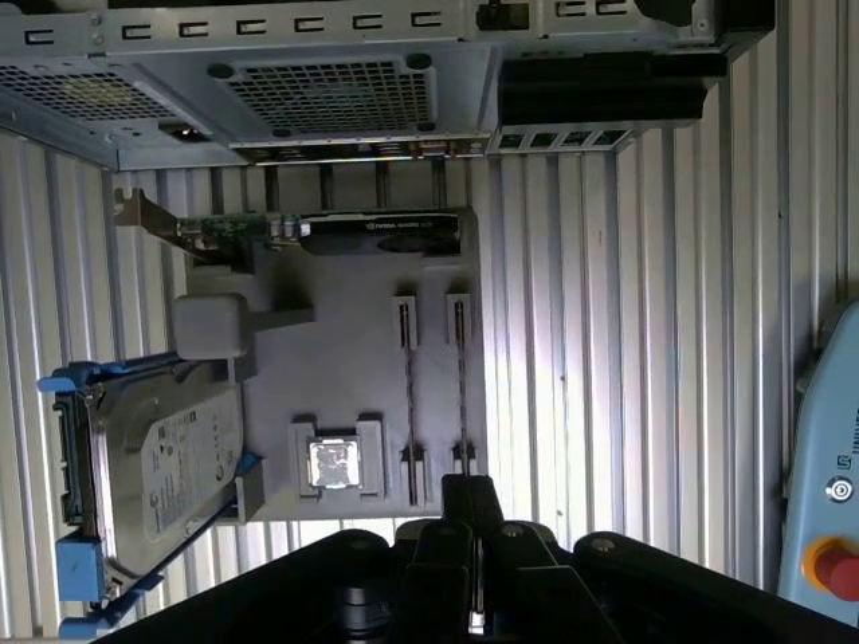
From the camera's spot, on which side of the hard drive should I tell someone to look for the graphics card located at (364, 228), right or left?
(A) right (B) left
(A) right
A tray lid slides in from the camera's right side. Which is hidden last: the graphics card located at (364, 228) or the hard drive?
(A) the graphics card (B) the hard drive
(B) the hard drive
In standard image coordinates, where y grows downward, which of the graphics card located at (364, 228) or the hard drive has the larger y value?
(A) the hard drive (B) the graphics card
(A) the hard drive
